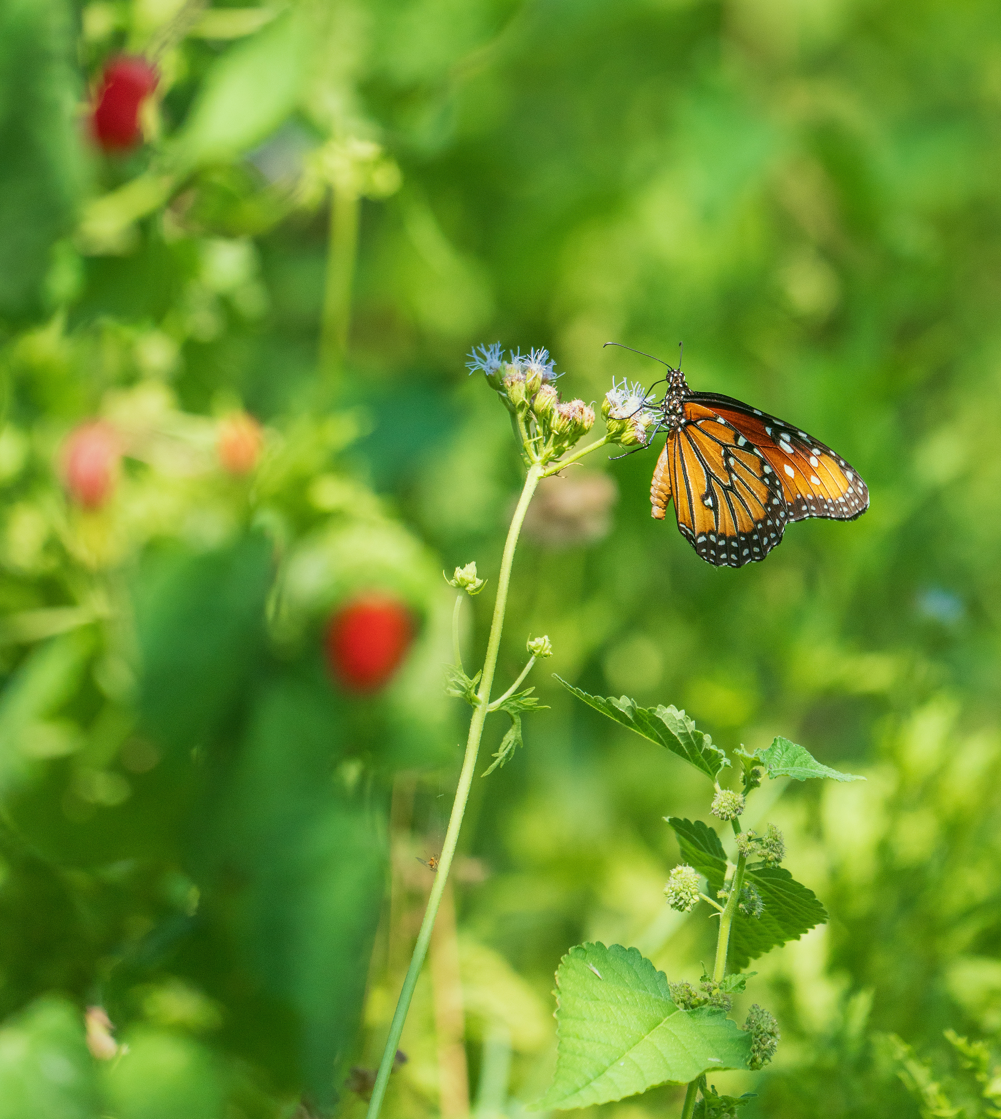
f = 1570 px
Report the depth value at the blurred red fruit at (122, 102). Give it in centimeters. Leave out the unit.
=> 32
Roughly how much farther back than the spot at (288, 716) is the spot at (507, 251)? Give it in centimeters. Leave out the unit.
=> 14
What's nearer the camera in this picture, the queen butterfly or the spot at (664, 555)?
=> queen butterfly
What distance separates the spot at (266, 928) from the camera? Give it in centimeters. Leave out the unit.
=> 29
